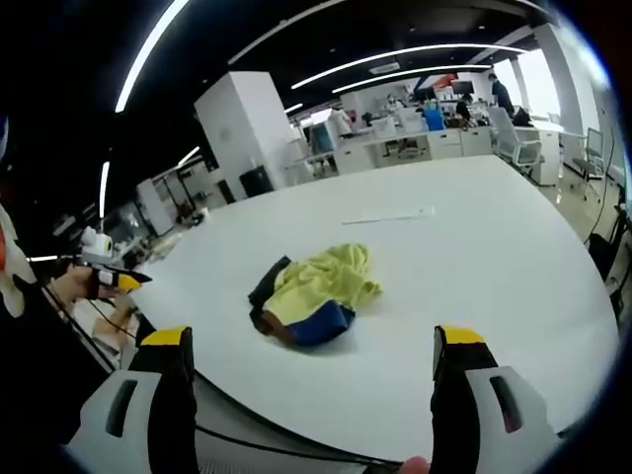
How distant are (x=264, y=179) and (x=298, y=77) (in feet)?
10.71

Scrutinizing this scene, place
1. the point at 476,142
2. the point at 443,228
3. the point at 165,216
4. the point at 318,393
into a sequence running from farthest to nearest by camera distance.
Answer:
the point at 165,216, the point at 476,142, the point at 443,228, the point at 318,393

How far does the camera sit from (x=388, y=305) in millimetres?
342

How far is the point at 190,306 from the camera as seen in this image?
561mm

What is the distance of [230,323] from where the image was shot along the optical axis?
44.3 centimetres

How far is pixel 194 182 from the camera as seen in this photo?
554.1 cm

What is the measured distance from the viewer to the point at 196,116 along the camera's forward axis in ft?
10.66

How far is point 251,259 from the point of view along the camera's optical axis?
2.275 ft

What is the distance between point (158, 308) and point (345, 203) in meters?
0.86

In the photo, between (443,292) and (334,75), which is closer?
(443,292)

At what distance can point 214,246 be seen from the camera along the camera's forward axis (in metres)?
0.96

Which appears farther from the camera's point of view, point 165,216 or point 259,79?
point 165,216

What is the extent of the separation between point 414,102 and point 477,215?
5919 mm

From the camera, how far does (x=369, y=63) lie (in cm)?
407.7

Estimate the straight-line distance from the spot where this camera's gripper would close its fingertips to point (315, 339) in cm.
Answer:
21.5

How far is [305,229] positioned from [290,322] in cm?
42.1

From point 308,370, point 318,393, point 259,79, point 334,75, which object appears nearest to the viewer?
point 318,393

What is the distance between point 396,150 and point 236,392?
17.136 ft

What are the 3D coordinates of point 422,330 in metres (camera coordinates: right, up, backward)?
(0.171, -0.145, -0.270)

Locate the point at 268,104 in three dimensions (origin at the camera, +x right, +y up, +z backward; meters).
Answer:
(-0.724, 2.202, -2.896)

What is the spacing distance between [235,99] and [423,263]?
10.676ft

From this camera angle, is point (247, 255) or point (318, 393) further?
point (247, 255)

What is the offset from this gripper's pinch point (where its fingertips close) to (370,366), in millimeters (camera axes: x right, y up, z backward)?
(74, -133, -126)

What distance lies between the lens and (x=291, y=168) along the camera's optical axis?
129.45 inches

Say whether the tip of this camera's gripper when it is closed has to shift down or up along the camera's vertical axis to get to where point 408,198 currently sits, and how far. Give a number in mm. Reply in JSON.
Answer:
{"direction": "up", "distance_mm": 189}

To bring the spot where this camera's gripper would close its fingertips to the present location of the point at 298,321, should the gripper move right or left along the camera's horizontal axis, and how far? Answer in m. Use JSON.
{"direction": "left", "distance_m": 0.036}

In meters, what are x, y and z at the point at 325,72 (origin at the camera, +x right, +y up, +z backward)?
(0.330, 4.069, -3.973)
